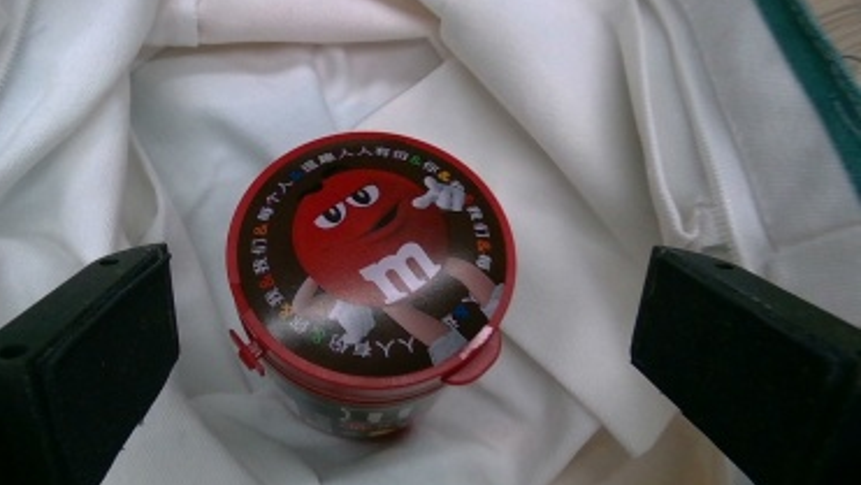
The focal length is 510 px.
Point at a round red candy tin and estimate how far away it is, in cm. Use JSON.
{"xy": [370, 256], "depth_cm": 12.4}
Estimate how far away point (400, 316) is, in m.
0.118
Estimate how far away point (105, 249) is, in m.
0.146
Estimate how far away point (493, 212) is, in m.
0.130
